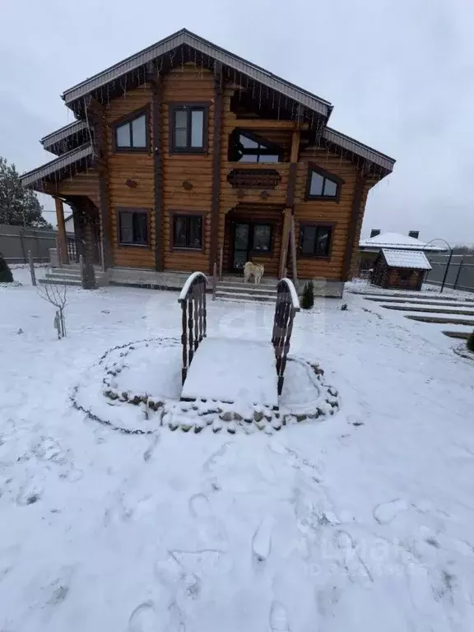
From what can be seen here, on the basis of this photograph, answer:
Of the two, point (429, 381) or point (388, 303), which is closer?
point (429, 381)

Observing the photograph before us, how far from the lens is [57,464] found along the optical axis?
104 inches

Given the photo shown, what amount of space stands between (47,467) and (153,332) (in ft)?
12.7

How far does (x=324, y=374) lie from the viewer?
476cm

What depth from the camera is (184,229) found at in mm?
11094

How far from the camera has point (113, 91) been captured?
10156 millimetres

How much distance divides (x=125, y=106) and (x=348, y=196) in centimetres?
917

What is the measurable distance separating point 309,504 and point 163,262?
10.6 meters

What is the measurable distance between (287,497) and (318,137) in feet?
37.9

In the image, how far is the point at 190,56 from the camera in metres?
9.55

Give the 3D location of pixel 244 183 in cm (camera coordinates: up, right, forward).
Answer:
(507, 30, 1037)

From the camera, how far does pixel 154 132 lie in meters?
10.1

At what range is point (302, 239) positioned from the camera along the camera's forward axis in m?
11.4

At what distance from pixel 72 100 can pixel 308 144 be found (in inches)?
345

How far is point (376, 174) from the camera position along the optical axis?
33.6 ft

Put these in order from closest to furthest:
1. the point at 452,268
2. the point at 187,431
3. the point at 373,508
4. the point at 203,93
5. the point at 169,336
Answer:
the point at 373,508
the point at 187,431
the point at 169,336
the point at 203,93
the point at 452,268

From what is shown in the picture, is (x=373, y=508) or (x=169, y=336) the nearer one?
(x=373, y=508)

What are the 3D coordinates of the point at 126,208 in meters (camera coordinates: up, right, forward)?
(4.39, -4.52, 11.10)

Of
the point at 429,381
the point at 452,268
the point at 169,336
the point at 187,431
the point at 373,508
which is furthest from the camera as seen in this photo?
the point at 452,268

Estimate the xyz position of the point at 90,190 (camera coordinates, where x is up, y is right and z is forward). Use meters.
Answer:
(5.05, -5.88, 10.94)

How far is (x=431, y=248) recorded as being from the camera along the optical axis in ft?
70.9

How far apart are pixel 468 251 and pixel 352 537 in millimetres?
28323
